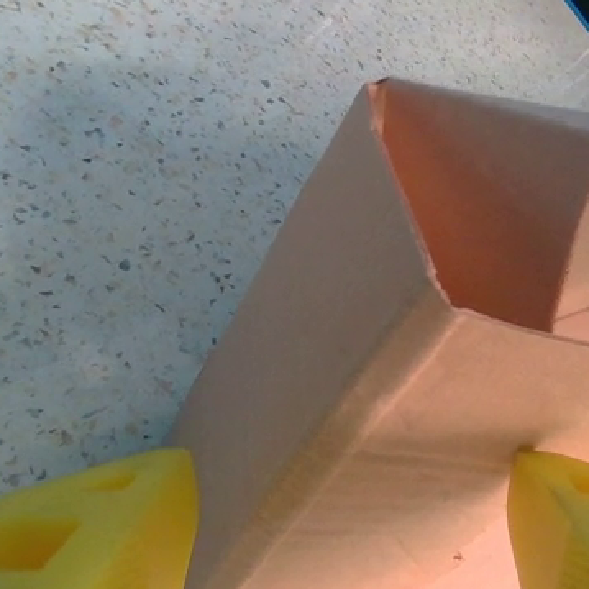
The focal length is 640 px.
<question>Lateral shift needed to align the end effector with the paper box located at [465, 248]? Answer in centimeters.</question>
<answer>Right by 1.6cm</answer>
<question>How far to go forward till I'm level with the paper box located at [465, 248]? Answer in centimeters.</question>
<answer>1.5cm</answer>
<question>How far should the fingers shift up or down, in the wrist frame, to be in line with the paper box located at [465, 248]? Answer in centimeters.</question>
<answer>Up by 3.1cm</answer>
